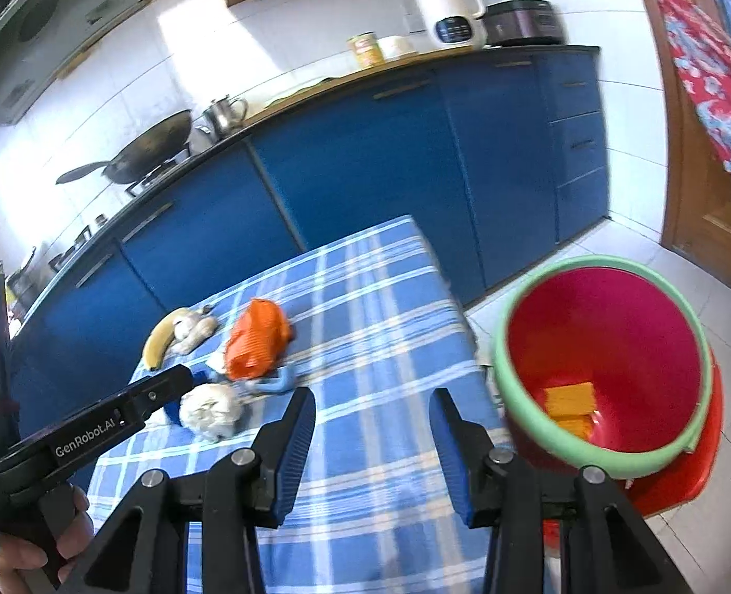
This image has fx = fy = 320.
Question: How much extra depth does the point at (321, 355) have over the point at (340, 565)?
A. 17 cm
B. 10 cm
Answer: A

Question: How much extra depth does the point at (210, 288) have over the point at (309, 500)?
A. 107 cm
B. 224 cm
C. 51 cm
Answer: C

Question: How much extra depth does the point at (569, 359) have over the point at (272, 516)?
A. 70 cm
B. 149 cm
C. 33 cm
Answer: C

Question: Give the depth of the point at (265, 208) relative to the camera.
A. 123 cm
B. 67 cm
C. 225 cm
Answer: B

Question: I want to know how far the point at (340, 565) is from the point at (309, 500).
A. 6 cm
B. 8 cm
Answer: A

Question: What distance separates the point at (265, 208) from the point at (321, 355)?
A. 47 cm
B. 26 cm
C. 14 cm
Answer: A

